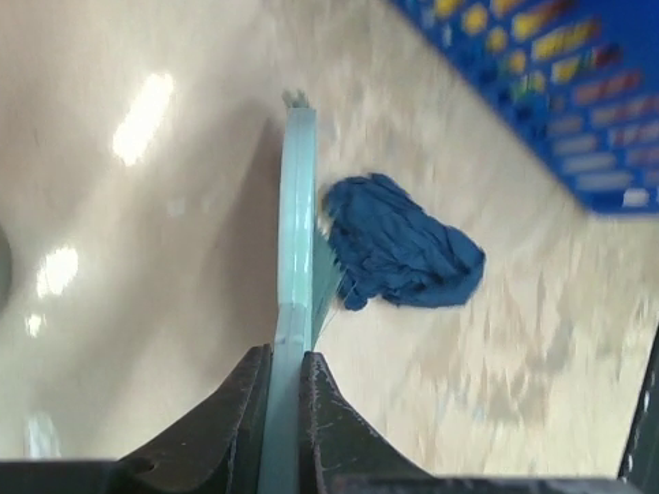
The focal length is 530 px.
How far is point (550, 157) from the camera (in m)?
0.32
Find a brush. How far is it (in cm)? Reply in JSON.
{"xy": [309, 270], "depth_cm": 15.9}
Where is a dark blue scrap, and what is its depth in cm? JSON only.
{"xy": [399, 255], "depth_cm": 26.7}
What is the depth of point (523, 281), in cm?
32.3
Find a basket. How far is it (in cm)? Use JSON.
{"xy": [599, 48], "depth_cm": 23.4}
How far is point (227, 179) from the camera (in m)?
0.25
